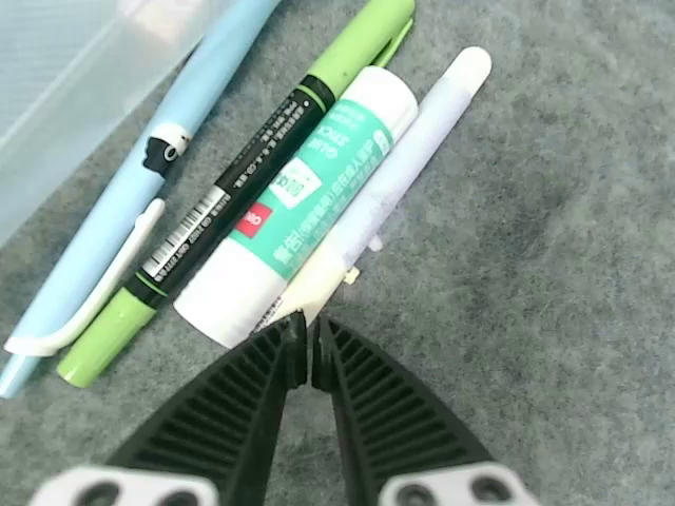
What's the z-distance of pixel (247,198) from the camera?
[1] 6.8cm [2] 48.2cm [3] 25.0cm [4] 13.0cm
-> [4] 13.0cm
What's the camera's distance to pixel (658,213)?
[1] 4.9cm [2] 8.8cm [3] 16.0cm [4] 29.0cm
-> [3] 16.0cm
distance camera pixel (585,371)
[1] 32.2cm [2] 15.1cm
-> [2] 15.1cm
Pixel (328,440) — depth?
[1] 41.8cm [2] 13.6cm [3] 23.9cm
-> [2] 13.6cm
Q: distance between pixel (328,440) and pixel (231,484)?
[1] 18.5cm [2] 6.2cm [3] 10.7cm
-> [2] 6.2cm
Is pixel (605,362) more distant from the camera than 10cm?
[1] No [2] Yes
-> [2] Yes
